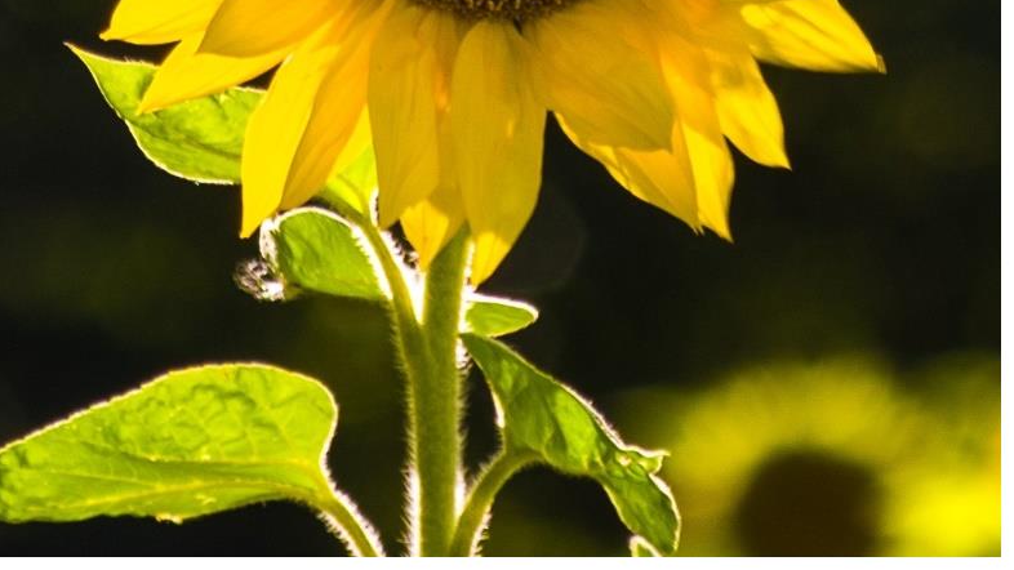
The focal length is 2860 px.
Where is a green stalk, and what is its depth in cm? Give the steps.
Position in the image: (430, 387)
Edges: (440, 553), (447, 244)
Apparent span = sqrt((447 - 440)^2 + (553 - 244)^2) = 309 px
Real span: about 6.9 cm
Distance = focal length * real span / apparent span = 2860 * 6.9 / 309 = 63.9 cm
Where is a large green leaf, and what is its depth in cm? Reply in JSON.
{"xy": [165, 453], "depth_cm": 66.6}
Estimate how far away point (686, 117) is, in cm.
67.4
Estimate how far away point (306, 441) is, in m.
0.675
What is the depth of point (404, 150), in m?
0.668
